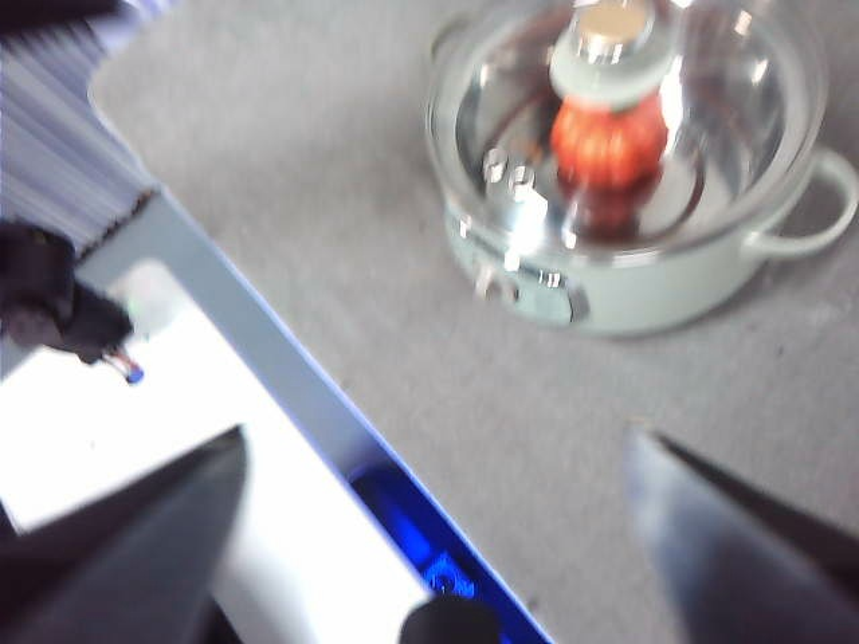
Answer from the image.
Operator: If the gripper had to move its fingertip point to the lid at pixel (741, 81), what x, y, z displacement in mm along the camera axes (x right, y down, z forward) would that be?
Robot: (203, -187, 276)
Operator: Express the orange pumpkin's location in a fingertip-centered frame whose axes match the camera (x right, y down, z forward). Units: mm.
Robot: (114, -143, 281)
